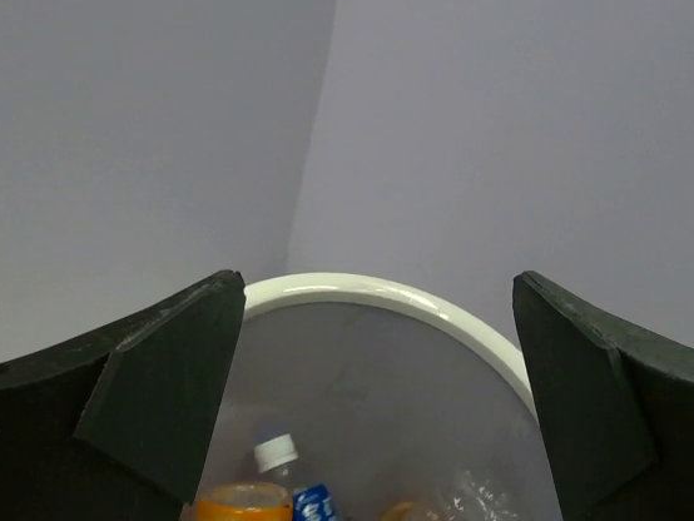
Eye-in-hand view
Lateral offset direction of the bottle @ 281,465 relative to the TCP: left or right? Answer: left
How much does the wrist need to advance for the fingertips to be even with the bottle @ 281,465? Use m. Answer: 0.010 m
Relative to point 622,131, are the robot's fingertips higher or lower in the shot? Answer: lower
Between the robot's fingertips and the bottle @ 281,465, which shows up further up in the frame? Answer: the robot's fingertips
